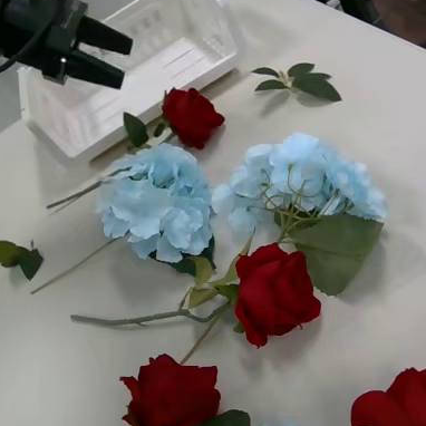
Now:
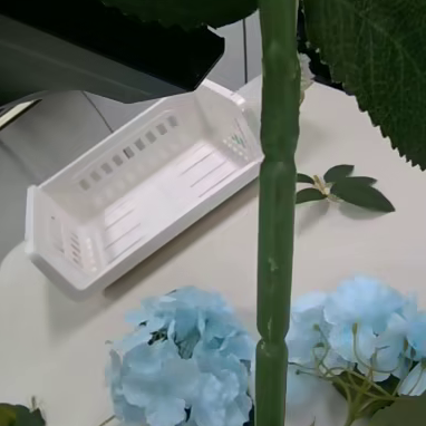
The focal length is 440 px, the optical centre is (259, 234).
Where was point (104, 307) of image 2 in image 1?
[90, 175]
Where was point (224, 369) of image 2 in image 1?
[192, 207]
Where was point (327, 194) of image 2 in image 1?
[289, 86]
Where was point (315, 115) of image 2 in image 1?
[288, 20]
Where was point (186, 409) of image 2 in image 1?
[160, 231]
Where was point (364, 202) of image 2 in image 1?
[317, 92]
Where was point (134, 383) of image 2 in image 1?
[121, 205]
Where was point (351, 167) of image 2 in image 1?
[312, 66]
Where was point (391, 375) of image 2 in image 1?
[315, 206]
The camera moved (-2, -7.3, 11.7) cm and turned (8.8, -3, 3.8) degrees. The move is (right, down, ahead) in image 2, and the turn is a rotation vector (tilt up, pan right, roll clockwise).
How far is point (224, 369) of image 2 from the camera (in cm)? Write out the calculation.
In image 1: (192, 207)
Lens distortion: small
Corrected for the turn = (192, 207) rotated by (-8.8, 3, -3.8) degrees = (216, 278)
Disparity in y = 278 - 369 = -91 px
Pixels from centre = 278 - 234 = 44 px
Depth = (focal length × move down - pixels from centre × move ahead) / disparity = (440 × (-7.3) - 44 × 11.7) / (-91) = (-3212 - 514.8) / (-91) = -3726.8 / (-91) = 41.0 cm
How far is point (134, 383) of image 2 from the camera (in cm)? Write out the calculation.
In image 1: (121, 205)
Lens distortion: small
Corrected for the turn = (121, 205) rotated by (-8.8, 3, -3.8) degrees = (146, 281)
Disparity in y = 281 - 383 = -102 px
Pixels from centre = 281 - 234 = 47 px
Depth = (focal length × move down - pixels from centre × move ahead) / disparity = (440 × (-7.3) - 47 × 11.7) / (-102) = (-3212 - 549.9) / (-102) = -3761.9 / (-102) = 36.9 cm
